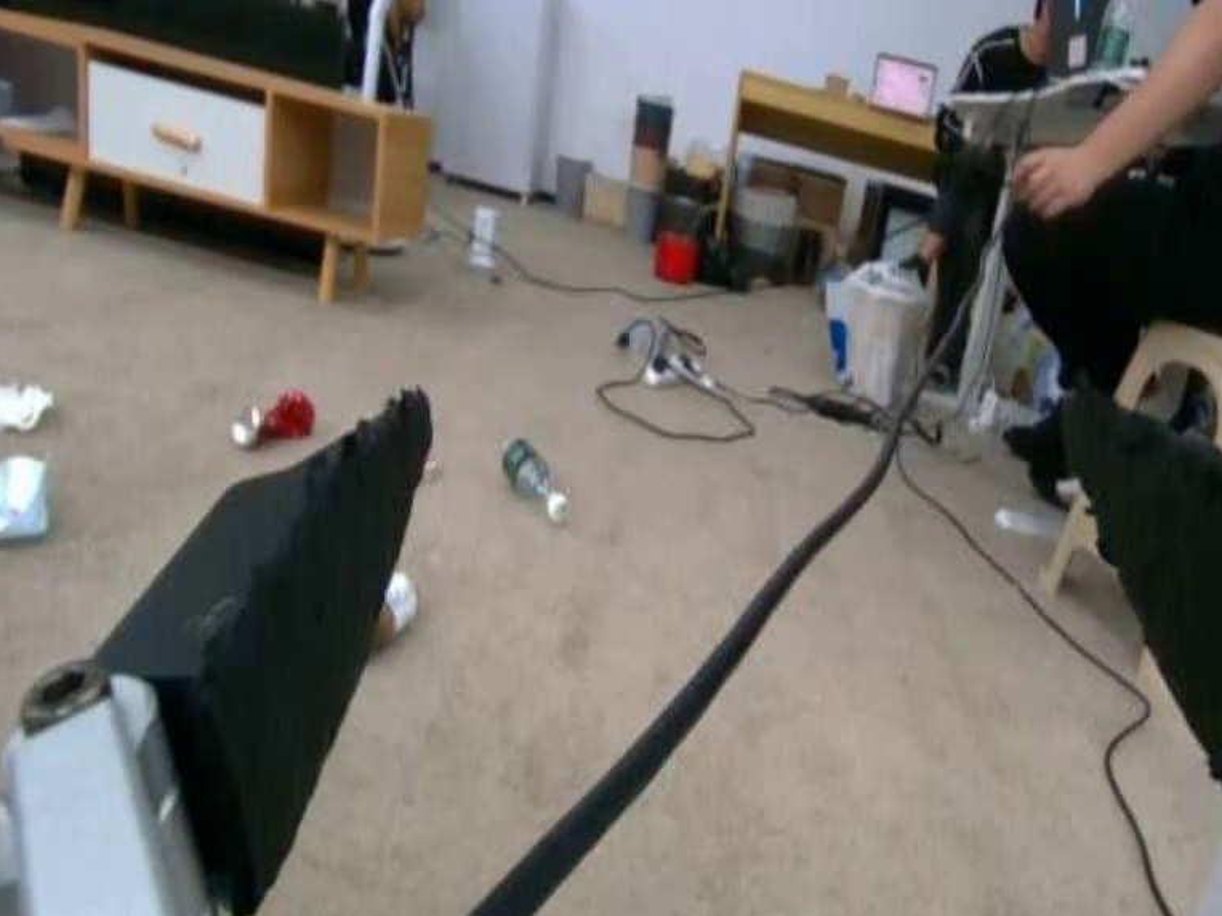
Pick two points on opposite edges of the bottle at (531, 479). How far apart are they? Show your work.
Real span ≈ 14.6 cm
Opposite edges: (510, 444), (557, 522)
Span in the image = √((557 − 510)² + (522 − 444)²) = 91 px
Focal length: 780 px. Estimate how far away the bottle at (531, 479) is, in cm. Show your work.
Distance = focal length × real span ÷ span in the image = 780 × 14.6 ÷ 91 = 125.1 cm
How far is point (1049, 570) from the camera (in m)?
1.491
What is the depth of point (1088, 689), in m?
1.190
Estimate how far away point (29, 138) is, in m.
1.972
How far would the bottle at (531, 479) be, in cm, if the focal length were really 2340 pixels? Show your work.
Distance = focal length × real span ÷ span in the image = 2340 × 14.6 ÷ 91 = 375.4 cm
